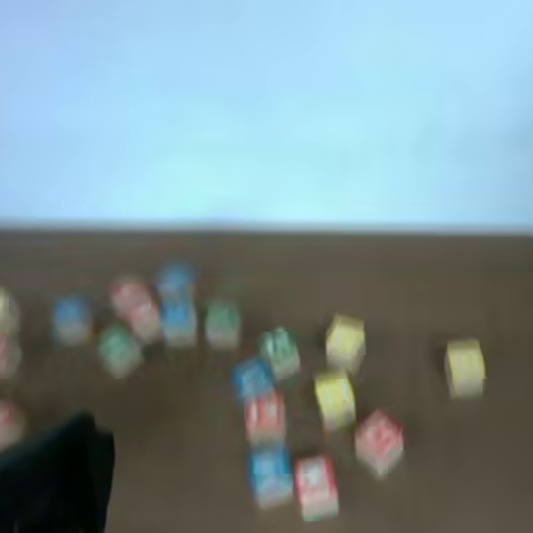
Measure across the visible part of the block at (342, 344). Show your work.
Actual span ≈ 3.7 cm
Edges: (326, 344), (364, 344)
Span in the image = 364 - 326 = 38 px
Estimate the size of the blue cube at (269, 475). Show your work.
Actual span ≈ 4.9 cm
Edges: (265, 448), (275, 504)
Span in the image = sqrt((275 - 265)^2 + (504 - 448)^2) = 57 px
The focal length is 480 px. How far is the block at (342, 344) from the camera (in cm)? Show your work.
Distance = focal length * actual span / span in the image = 480 * 3.7 / 38 = 46.7 cm
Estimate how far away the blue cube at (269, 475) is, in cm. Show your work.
Distance = focal length * actual span / span in the image = 480 * 4.9 / 57 = 41.3 cm
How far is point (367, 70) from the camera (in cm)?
46.4
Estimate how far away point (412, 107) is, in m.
0.487
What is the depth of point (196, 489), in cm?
40.9
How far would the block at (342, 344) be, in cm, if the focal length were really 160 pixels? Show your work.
Distance = focal length * actual span / span in the image = 160 * 3.7 / 38 = 15.6 cm
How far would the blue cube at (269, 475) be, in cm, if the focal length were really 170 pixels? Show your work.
Distance = focal length * actual span / span in the image = 170 * 4.9 / 57 = 14.6 cm
